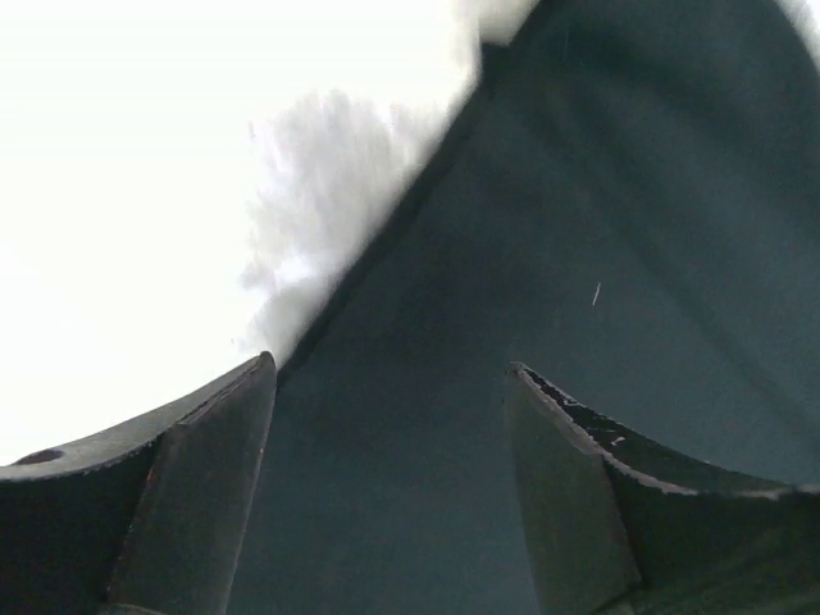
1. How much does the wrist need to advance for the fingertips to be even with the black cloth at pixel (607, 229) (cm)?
The along-axis distance from the fingertips to the black cloth at pixel (607, 229) works out to 8.7 centimetres.
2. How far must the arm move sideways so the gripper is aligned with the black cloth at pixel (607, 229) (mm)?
The left/right gap between the gripper fingers and the black cloth at pixel (607, 229) measures 93 millimetres right.
